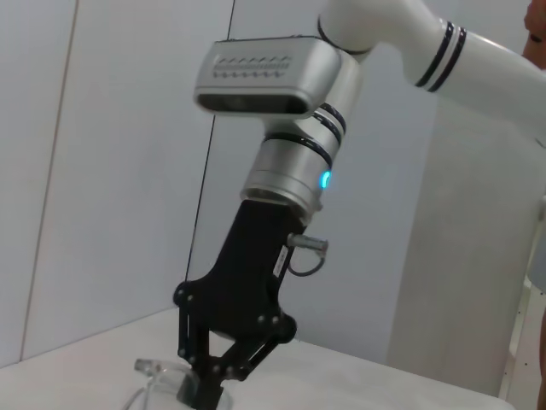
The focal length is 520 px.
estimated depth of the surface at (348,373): 79.3 centimetres.
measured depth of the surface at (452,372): 173.4 centimetres.
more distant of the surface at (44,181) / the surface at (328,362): The surface at (328,362).
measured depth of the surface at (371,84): 89.6 centimetres.
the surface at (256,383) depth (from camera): 69.2 centimetres.
